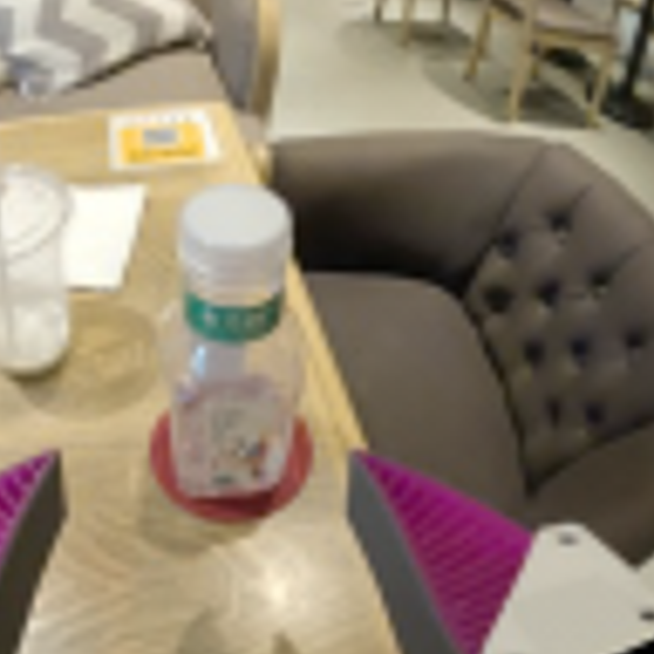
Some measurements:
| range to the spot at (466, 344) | 30.1 inches |
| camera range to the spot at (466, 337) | 30.5 inches |
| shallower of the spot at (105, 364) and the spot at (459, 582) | the spot at (459, 582) |
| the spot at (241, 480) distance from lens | 11.2 inches |
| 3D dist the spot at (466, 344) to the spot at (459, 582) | 26.8 inches |
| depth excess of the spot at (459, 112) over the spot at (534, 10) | 14.7 inches |
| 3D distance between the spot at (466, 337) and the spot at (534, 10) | 64.9 inches |
